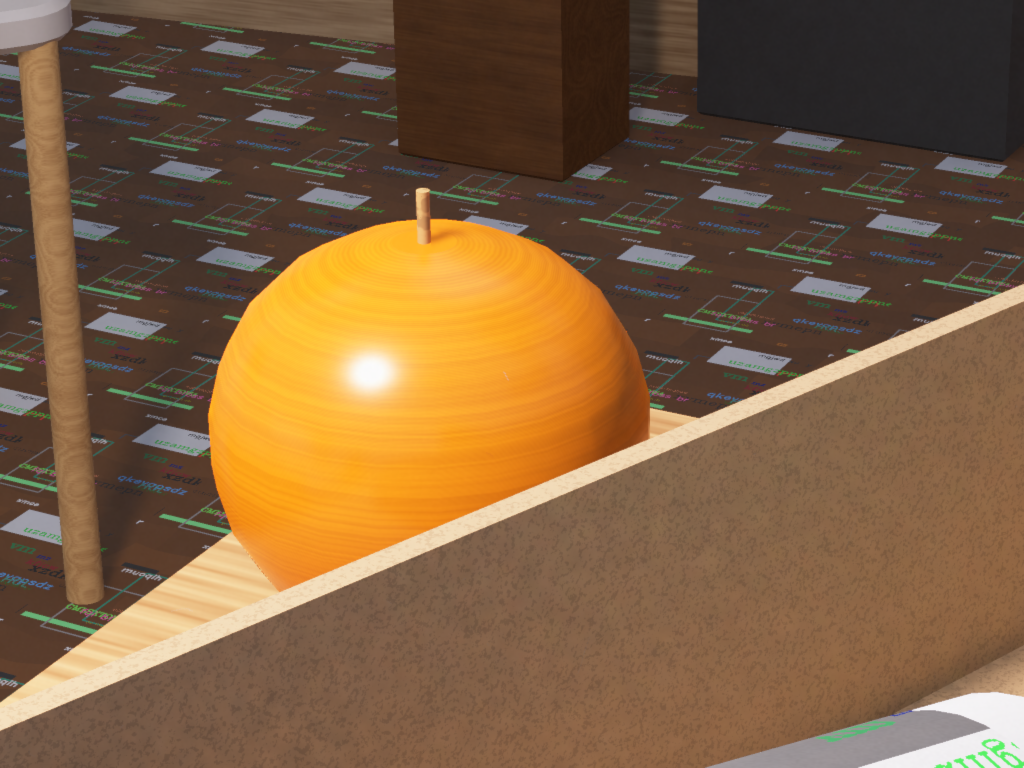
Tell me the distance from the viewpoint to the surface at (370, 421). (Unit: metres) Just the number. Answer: 0.54
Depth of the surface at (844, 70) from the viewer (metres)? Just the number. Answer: 3.11
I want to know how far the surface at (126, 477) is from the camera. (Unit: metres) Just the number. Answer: 2.44
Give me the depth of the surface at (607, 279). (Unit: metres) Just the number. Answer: 2.80
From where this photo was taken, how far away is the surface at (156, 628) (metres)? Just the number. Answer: 0.59
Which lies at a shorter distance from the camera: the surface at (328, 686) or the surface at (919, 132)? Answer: surface at (328, 686)
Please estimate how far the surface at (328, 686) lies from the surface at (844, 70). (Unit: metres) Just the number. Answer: 2.71
